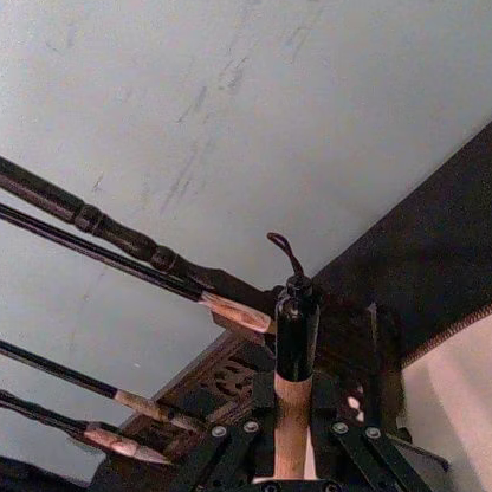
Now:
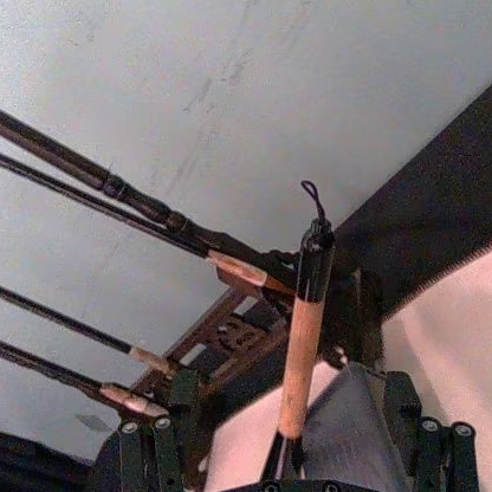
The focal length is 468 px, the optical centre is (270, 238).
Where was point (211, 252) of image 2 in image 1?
[204, 294]
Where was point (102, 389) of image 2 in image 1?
[87, 432]
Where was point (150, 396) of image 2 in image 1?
[142, 437]
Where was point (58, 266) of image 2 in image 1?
[44, 288]
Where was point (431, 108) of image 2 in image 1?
[453, 118]
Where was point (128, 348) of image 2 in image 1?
[113, 392]
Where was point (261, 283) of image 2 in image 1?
[263, 329]
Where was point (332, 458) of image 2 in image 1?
out of view
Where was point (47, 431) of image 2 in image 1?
[40, 452]
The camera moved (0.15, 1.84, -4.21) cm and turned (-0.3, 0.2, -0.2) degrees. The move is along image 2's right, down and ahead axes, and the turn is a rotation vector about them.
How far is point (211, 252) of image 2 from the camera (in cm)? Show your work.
Match in image 1: (204, 294)
Lens distortion: small
With the camera's turn undone = (204, 294) rotated by (0.3, -0.2, 0.2) degrees = (202, 291)
Parallax in y = 291 − 252 = 39 px
Pixels from centre = 291 − 238 = 53 px
Depth = (focal length × move down − pixels from centre × move ahead) / parallax = (468 × 1.84 − 53 × (-4.21)) / 39 = (861.12 − (-223.13)) / 39 = 1084.25 / 39 = 27.8 cm
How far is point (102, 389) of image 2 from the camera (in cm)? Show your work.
Match in image 1: (87, 432)
Lens distortion: small
With the camera's turn undone = (87, 432) rotated by (0.3, -0.2, 0.2) degrees = (85, 429)
Parallax in y = 429 − 389 = 40 px
Pixels from centre = 429 − 238 = 191 px
Depth = (focal length × move down − pixels from centre × move ahead) / parallax = (468 × 1.84 − 191 × (-4.21)) / 40 = (861.12 − (-804.11)) / 40 = 1665.23 / 40 = 41.6 cm
